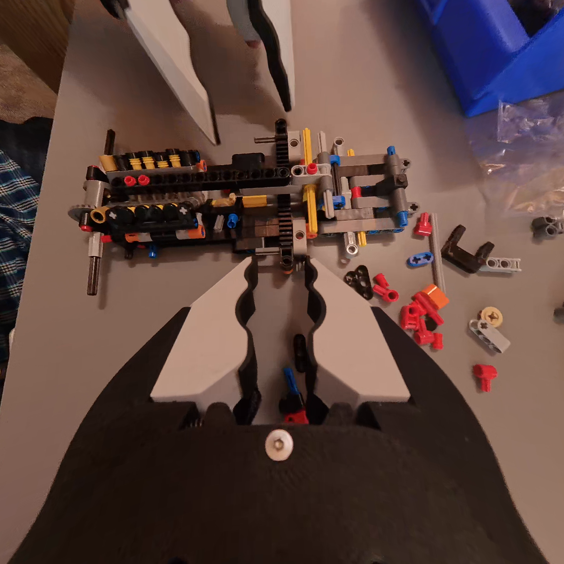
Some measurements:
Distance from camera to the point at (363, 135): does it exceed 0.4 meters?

No

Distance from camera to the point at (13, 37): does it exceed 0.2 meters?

Yes

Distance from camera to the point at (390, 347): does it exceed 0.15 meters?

No

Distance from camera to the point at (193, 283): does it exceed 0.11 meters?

Yes

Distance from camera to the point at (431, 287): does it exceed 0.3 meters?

No

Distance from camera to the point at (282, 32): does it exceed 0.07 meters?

Yes

